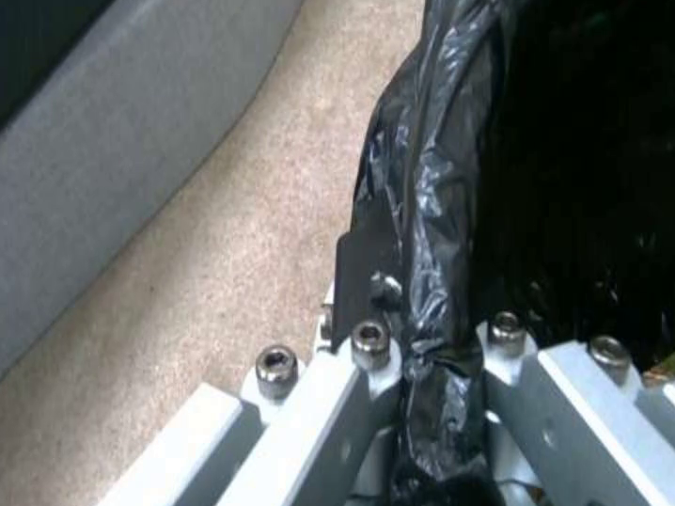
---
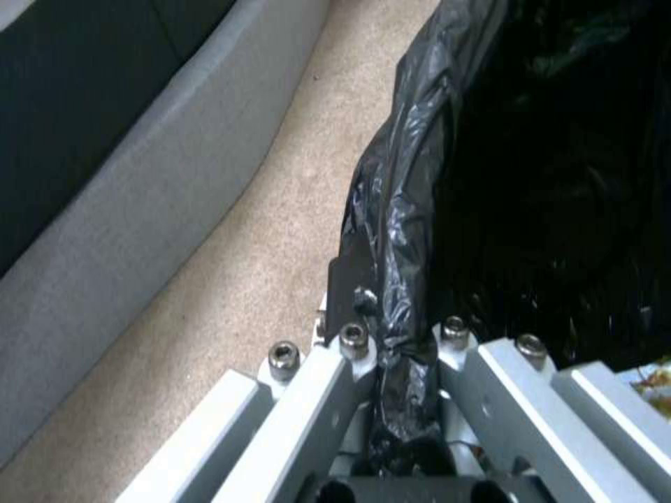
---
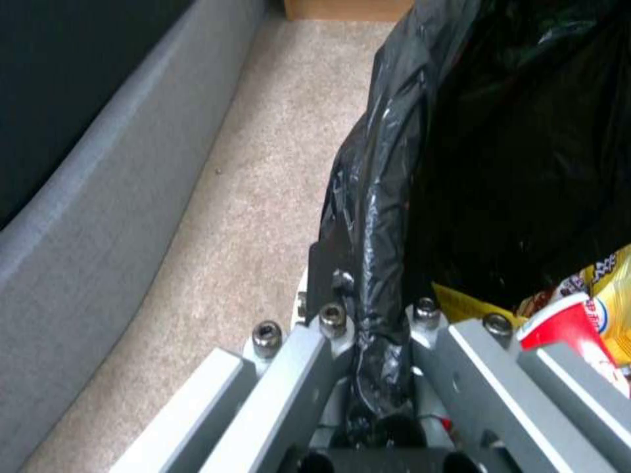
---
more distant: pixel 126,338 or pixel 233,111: Pixel 233,111
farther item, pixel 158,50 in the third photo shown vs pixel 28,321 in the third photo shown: Pixel 158,50 in the third photo shown
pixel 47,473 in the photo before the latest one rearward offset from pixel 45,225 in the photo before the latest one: 61 millimeters
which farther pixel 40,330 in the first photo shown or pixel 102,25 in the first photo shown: Pixel 40,330 in the first photo shown
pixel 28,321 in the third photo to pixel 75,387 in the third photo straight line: 116 millimeters
